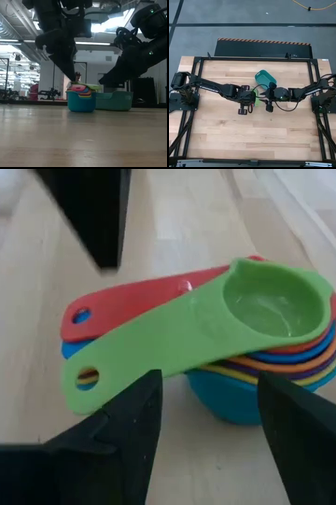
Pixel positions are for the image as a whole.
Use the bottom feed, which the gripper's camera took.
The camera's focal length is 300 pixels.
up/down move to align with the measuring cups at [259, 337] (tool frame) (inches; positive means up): 0.3
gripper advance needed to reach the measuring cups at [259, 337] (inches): 1.1
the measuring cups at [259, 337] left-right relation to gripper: right
